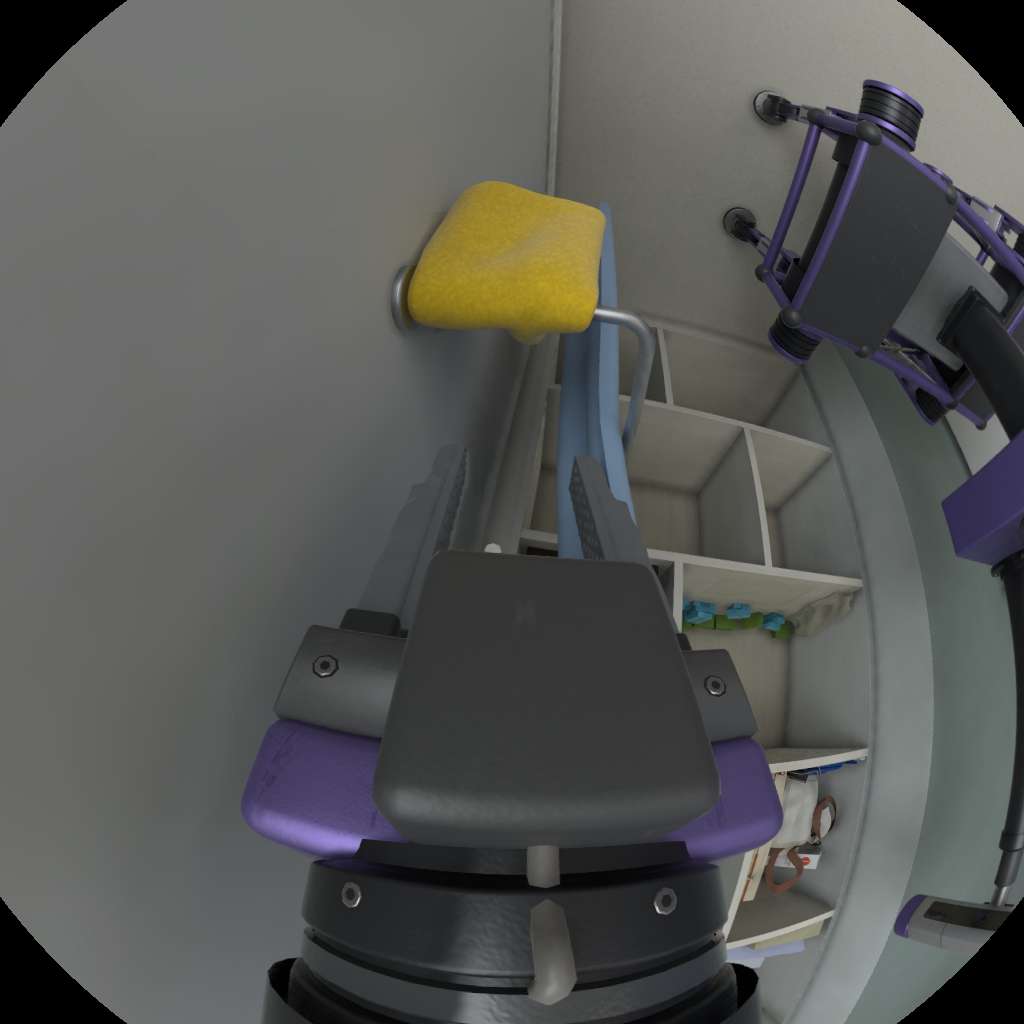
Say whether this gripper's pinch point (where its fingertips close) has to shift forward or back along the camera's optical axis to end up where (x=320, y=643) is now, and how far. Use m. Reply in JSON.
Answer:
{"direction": "back", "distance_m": 0.108}

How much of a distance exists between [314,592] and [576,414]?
289 millimetres

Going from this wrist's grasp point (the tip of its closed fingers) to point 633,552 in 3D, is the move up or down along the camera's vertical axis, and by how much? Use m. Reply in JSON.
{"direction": "down", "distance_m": 0.031}

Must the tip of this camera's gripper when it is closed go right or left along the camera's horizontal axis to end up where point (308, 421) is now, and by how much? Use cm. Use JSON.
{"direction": "left", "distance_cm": 8.9}

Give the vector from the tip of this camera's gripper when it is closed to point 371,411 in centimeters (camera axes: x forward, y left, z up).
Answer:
(3.3, 8.1, 3.6)

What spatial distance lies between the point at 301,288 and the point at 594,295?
0.487 feet

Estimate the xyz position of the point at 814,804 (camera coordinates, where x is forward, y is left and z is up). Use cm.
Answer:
(45.9, -63.2, -61.1)

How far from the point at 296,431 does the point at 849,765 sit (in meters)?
1.050

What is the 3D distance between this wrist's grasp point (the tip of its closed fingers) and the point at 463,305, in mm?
102

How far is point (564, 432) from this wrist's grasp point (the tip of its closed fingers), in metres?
0.206

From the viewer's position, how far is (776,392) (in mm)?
1059

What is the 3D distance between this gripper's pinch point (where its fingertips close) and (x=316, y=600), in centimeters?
11.8

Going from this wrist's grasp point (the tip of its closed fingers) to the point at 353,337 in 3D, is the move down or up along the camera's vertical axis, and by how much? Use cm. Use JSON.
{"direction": "up", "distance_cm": 6.5}

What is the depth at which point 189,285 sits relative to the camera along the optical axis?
0.067m

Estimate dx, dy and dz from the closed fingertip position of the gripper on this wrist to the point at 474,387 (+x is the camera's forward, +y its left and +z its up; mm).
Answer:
(261, 46, 124)

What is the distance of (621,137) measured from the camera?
57.6cm

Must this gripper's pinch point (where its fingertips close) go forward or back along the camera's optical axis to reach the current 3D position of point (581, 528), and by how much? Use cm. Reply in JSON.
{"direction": "back", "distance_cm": 2.9}

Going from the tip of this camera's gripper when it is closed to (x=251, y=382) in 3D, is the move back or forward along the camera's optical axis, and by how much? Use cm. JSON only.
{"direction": "back", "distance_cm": 6.2}

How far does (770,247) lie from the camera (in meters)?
0.418

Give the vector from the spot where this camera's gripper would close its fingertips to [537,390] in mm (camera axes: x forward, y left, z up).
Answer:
(688, -55, 259)
